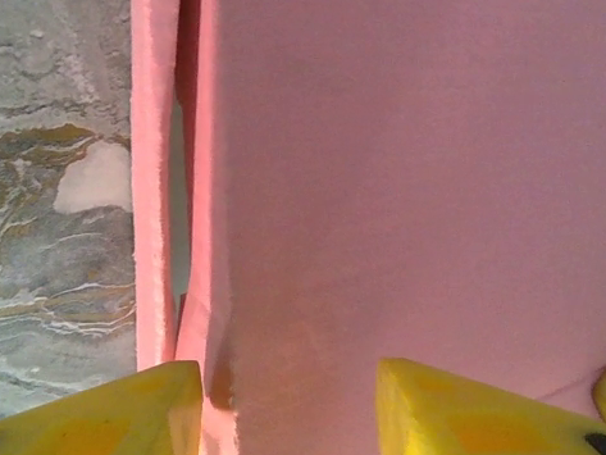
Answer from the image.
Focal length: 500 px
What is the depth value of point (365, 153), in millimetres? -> 105 millimeters
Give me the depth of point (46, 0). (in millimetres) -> 88 millimeters
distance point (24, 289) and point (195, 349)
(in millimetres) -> 44 millimeters
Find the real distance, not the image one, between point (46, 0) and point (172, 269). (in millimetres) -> 56 millimeters
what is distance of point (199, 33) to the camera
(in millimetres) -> 84 millimeters
